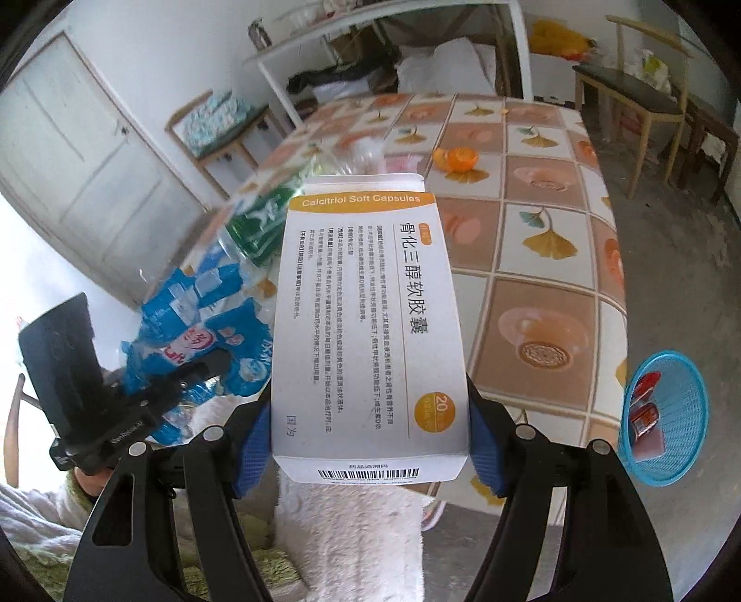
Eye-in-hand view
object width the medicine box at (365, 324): 7.1 cm
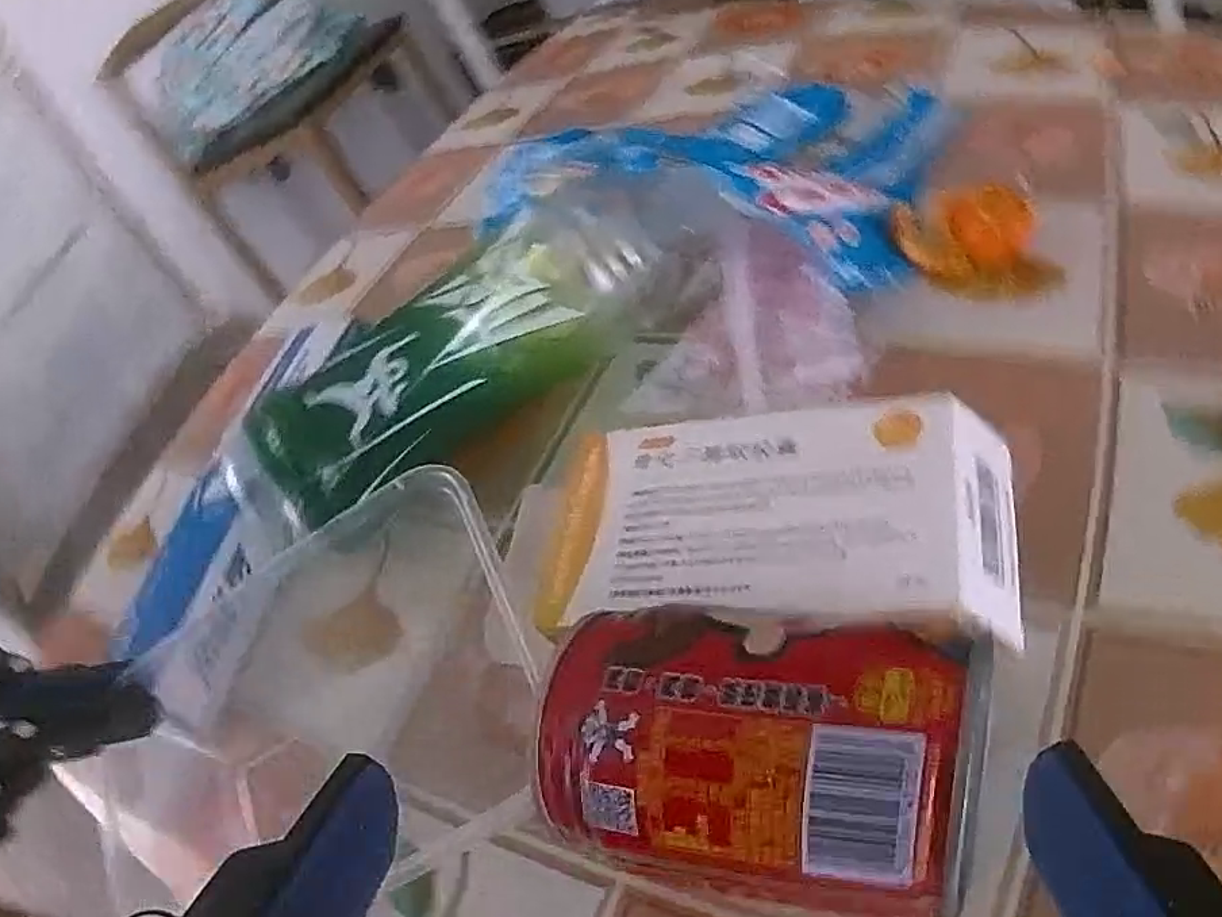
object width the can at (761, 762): 4.7 cm
